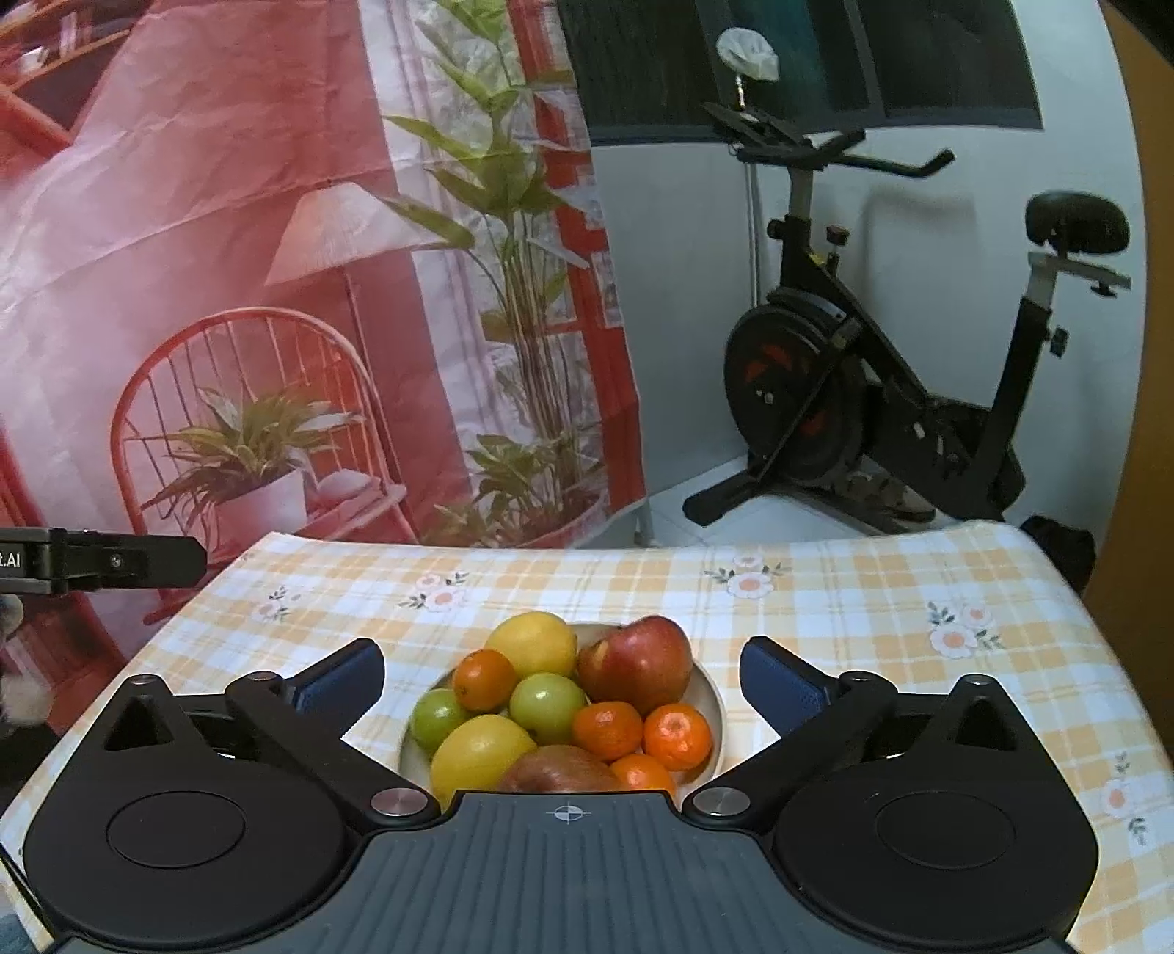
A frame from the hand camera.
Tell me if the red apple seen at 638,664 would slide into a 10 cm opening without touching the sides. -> Yep
